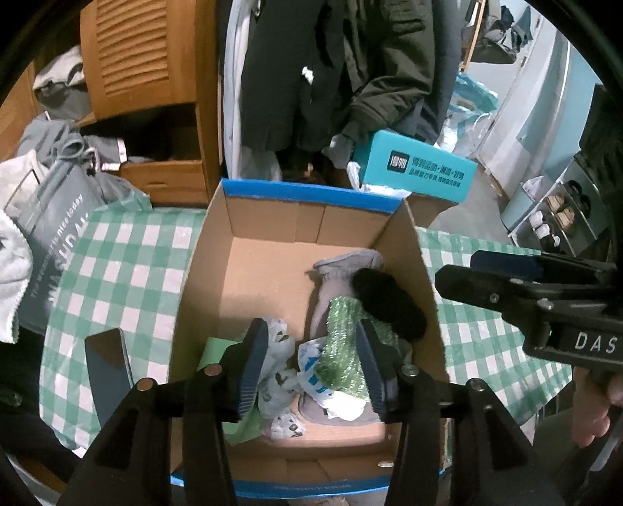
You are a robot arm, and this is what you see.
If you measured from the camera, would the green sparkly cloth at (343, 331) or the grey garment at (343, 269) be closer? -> green sparkly cloth
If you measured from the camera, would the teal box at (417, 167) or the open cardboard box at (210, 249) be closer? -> open cardboard box
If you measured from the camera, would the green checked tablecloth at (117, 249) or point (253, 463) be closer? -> point (253, 463)
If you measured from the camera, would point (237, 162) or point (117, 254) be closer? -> point (117, 254)
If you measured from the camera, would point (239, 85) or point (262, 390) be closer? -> point (262, 390)
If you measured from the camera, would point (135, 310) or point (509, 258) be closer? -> point (509, 258)
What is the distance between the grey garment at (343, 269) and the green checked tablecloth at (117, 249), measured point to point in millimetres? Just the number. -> 358
